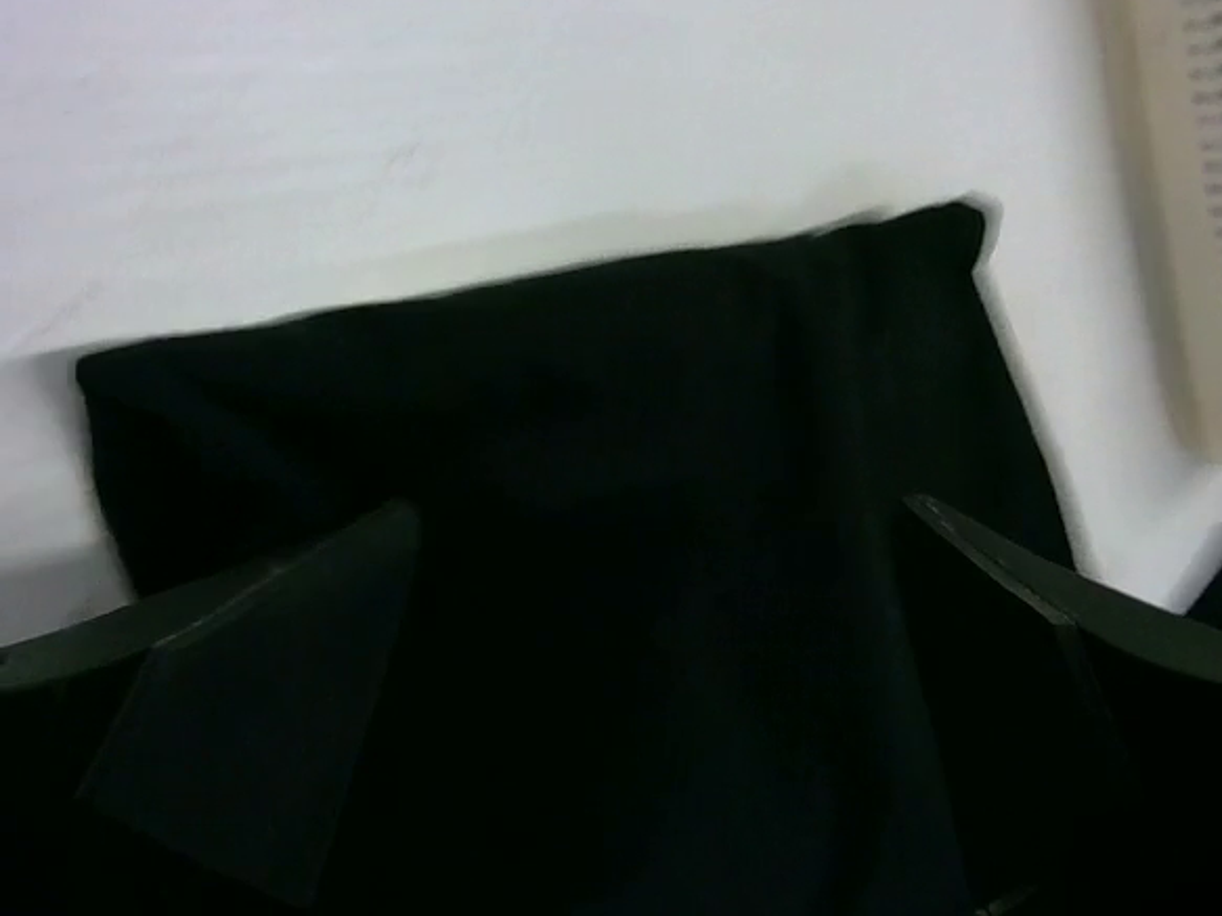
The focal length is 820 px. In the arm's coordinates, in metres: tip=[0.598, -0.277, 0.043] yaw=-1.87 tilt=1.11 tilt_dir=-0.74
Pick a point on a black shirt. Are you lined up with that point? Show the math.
Black shirt: pixel (569, 455)
Spot straight below the gripper: (574, 510)
Gap right in the picture ≈ 0.000 m
Gap up in the picture ≈ 0.011 m
Picture right, in the arm's axes = (cos(yaw), sin(yaw)) = (cos(-1.87), sin(-1.87)) = (-0.295, -0.956)
Picture up, in the arm's axes = (-sin(yaw), cos(yaw)) = (0.956, -0.295)
Move = gap right * picture right + gap up * picture up = 0.000 * (-0.295, -0.956) + 0.011 * (0.956, -0.295) = (0.011, -0.003) m
New position = tip + move = (0.598, -0.277) + (0.011, -0.003) = (0.609, -0.280) m
Distance to move = sqrt(0.011^2 + (-0.003)^2) = 0.011 m
Lined up (within 0.02 m)? 0.011 < 0.02, so yes
